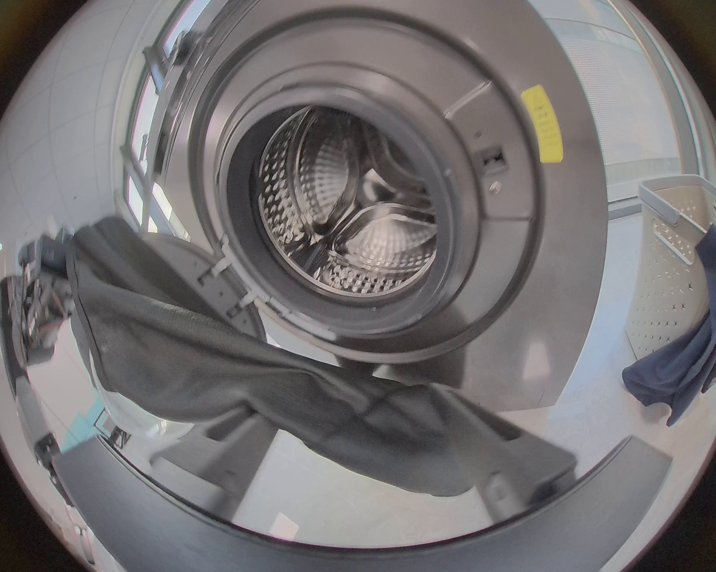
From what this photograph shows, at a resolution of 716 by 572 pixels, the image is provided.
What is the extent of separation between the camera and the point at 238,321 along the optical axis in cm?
30.8

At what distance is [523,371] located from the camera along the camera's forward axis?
8.27 inches

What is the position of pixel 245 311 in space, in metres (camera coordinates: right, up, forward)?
(-0.203, -0.048, 0.315)

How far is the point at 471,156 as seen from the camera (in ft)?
0.379

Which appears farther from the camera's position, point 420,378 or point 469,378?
point 420,378

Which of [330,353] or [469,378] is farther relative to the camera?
[330,353]

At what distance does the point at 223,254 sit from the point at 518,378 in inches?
21.01

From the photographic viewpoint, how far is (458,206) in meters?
0.140

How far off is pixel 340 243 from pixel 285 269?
0.841ft

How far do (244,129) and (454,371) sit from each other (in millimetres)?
413

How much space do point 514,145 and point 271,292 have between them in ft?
1.194

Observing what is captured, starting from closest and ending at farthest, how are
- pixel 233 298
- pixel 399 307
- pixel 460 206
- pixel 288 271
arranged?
pixel 460 206 < pixel 399 307 < pixel 233 298 < pixel 288 271

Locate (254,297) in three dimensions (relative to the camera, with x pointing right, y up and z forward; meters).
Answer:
(-0.196, -0.024, 0.340)

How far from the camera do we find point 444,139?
0.115 metres

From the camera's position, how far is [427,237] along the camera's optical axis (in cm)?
45.8

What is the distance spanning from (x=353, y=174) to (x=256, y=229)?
25.8 centimetres

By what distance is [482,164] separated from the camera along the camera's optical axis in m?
0.115

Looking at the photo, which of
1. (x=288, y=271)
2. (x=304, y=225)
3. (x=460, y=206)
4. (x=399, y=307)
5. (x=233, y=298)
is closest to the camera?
(x=460, y=206)

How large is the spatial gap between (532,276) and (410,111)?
17.3 centimetres

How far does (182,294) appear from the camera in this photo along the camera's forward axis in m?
0.260

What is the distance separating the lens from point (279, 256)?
1.158ft

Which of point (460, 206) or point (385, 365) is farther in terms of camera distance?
point (385, 365)

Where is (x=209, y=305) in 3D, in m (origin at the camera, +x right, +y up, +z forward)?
(-0.257, -0.036, 0.282)
